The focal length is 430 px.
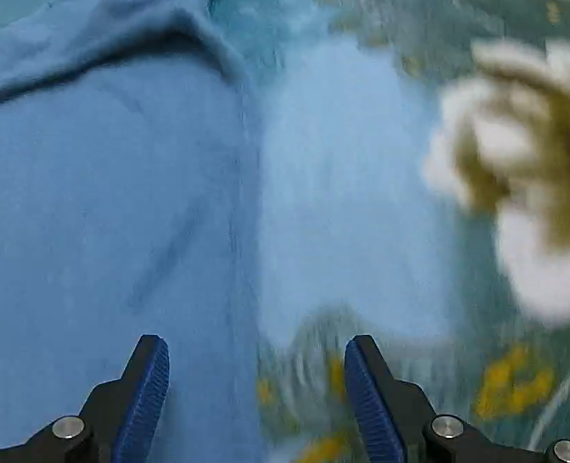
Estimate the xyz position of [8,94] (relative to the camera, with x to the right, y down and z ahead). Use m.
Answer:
(-0.208, -0.106, 0.265)

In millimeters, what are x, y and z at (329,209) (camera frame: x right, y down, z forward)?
(17, -8, 165)

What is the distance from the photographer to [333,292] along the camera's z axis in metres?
0.15

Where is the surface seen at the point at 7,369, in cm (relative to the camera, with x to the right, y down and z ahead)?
(-12.0, 6.1, 15.1)

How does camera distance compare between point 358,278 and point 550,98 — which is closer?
point 358,278

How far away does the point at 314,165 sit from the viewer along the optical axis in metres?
0.18

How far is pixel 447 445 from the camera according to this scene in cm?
7.2

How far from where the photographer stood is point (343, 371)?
0.13m

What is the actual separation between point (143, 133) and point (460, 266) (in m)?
0.16

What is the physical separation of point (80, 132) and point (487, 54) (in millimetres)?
228

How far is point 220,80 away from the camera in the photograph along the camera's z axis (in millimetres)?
221

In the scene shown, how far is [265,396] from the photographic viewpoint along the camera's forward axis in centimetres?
13.3

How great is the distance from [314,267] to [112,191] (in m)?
0.10

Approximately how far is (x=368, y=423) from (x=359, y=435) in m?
0.03

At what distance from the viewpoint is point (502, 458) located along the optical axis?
2.78 inches

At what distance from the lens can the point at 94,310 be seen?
0.519 ft

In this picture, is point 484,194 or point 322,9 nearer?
point 484,194

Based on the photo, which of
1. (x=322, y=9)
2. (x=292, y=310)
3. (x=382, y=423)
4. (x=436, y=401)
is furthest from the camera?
(x=322, y=9)

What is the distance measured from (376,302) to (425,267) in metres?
0.02

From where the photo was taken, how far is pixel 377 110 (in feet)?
0.62

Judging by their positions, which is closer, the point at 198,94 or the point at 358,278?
the point at 358,278

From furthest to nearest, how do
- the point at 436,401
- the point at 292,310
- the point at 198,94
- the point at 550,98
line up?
the point at 198,94, the point at 550,98, the point at 292,310, the point at 436,401

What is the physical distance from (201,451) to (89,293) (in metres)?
0.08
